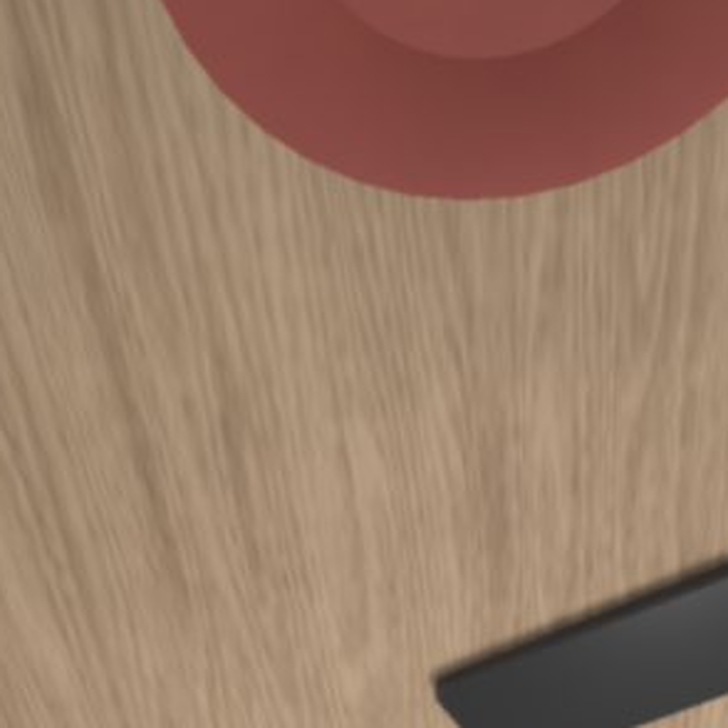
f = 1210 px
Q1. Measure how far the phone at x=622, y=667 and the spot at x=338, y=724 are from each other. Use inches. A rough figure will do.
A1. Around 5 in, point to point.

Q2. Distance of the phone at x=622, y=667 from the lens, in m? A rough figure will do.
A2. 0.55 m or so.

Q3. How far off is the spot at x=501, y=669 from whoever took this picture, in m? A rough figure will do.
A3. About 0.55 m from the camera.

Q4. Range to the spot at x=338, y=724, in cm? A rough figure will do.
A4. I'd say 58 cm.

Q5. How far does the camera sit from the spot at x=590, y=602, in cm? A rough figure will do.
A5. Roughly 54 cm from the viewpoint.

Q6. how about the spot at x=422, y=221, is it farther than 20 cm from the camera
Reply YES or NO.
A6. YES

